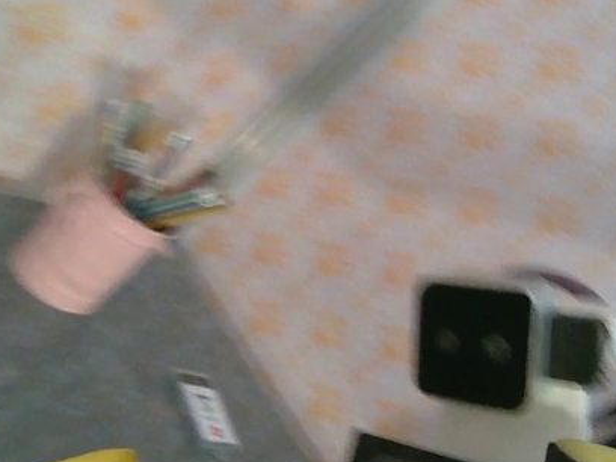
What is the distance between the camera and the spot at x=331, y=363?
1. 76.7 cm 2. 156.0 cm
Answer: 1. 76.7 cm
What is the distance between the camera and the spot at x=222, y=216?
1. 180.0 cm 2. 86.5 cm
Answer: 2. 86.5 cm
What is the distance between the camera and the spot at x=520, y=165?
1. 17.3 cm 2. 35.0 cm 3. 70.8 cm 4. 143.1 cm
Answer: 3. 70.8 cm
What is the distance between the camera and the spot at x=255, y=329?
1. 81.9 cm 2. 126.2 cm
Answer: 1. 81.9 cm
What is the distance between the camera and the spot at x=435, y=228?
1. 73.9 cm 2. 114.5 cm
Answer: 1. 73.9 cm
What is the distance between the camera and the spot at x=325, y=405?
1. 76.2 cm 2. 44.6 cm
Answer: 1. 76.2 cm
